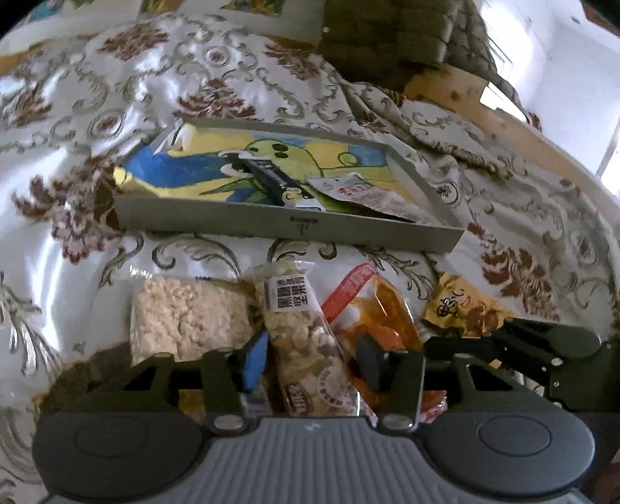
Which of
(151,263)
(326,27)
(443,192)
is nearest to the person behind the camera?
(151,263)

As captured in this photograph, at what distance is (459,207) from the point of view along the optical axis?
1.267 ft

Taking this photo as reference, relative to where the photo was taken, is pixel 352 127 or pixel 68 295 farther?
pixel 352 127

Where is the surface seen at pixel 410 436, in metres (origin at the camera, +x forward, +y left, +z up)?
(0.054, -0.022, -0.038)

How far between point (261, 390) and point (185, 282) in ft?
0.268

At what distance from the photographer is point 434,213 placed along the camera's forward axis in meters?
0.339

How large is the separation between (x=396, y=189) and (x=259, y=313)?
1.014 ft

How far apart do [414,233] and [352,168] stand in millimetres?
187

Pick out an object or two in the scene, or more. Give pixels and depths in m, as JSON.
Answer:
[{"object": "dark sachet", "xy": [275, 180], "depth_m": 0.312}, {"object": "bedspread", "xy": [116, 89], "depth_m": 0.324}, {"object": "white pouch", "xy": [368, 198], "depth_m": 0.330}, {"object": "nut bar packet", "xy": [306, 349], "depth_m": 0.149}, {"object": "tray", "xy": [287, 227], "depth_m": 0.245}]

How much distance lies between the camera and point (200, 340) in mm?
146

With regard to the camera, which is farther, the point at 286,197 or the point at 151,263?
the point at 286,197

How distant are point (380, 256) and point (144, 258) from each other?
21.6 cm

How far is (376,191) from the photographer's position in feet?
1.146

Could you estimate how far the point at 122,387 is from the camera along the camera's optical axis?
6.5 cm

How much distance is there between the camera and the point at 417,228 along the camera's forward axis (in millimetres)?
274

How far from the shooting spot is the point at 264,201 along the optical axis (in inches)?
11.65

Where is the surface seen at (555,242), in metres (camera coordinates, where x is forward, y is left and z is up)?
(0.336, -0.385, 0.043)

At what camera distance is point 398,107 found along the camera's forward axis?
1.911 ft
